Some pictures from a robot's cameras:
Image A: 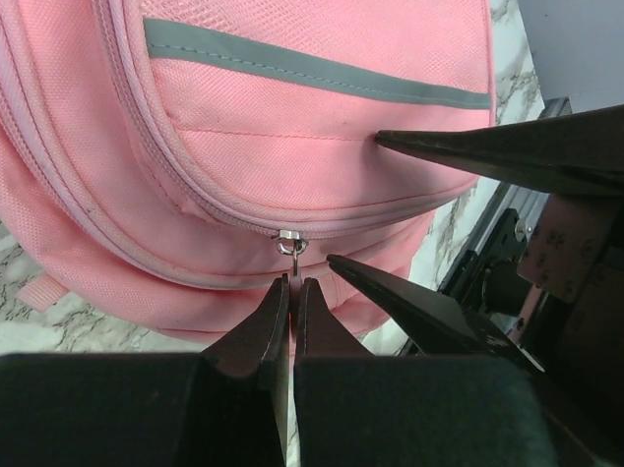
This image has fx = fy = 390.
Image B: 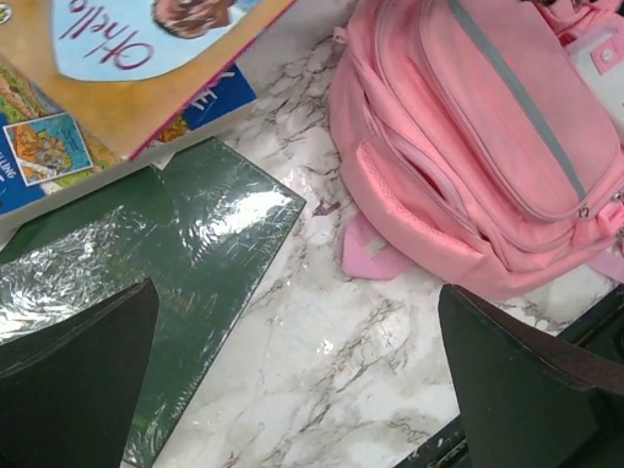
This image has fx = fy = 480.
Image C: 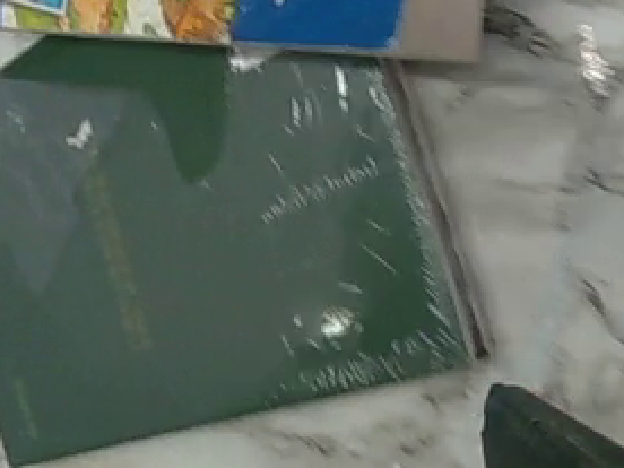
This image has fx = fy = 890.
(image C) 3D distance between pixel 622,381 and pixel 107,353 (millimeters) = 175
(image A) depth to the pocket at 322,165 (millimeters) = 148
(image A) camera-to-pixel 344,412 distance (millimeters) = 31
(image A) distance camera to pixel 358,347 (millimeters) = 83
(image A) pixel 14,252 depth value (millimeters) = 181
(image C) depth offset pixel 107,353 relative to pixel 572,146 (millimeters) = 82
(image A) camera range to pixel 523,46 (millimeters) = 468
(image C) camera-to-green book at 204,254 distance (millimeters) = 283
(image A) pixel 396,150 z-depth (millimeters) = 157
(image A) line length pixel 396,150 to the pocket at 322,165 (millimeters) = 33
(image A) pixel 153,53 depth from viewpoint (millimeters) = 107
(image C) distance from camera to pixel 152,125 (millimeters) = 290
